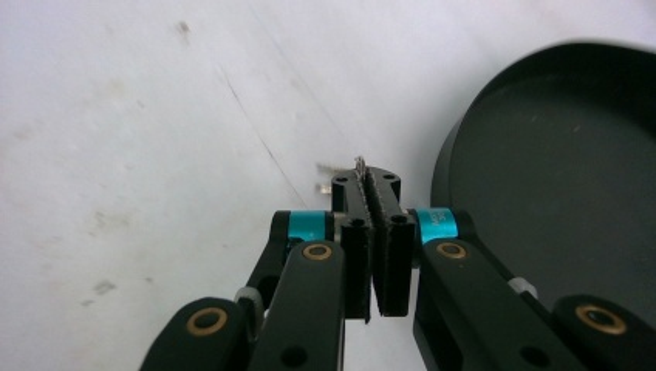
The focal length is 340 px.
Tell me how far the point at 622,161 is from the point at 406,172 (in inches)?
4.41

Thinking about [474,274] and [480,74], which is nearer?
[474,274]

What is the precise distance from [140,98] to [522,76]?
0.665 ft

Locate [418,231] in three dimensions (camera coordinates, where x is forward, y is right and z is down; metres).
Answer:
(0.083, 0.022, 0.011)

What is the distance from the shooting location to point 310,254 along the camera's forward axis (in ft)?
0.234

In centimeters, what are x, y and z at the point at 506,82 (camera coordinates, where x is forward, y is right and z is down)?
(17.3, 9.3, -5.3)

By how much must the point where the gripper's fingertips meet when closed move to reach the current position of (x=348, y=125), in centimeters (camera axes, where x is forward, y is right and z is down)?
(6.3, 0.2, -3.7)

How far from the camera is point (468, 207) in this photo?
164mm

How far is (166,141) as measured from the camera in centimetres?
17.4

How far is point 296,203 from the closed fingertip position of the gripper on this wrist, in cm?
5.9

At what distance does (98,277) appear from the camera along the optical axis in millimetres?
158

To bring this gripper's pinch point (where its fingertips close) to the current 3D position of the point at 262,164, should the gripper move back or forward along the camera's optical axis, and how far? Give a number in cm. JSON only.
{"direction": "forward", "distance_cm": 5.9}

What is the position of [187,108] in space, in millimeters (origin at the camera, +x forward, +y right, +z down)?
(178, -74, -40)

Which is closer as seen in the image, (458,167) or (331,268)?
(331,268)

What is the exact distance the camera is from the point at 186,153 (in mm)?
172

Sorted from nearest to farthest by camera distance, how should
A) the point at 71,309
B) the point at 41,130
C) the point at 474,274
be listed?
1. the point at 474,274
2. the point at 71,309
3. the point at 41,130

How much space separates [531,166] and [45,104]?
0.258 m

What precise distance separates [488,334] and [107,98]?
0.675 ft

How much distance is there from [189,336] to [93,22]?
8.47 inches

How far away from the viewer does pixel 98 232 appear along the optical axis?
16.3 centimetres

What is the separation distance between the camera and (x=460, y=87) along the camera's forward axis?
180mm

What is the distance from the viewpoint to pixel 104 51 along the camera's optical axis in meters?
0.187

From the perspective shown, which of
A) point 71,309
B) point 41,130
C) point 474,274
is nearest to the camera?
point 474,274

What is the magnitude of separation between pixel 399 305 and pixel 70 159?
0.180 metres

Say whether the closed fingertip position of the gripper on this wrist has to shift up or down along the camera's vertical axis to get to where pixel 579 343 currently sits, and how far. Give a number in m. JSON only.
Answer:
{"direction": "down", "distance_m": 0.018}

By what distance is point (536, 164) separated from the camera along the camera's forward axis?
0.558ft
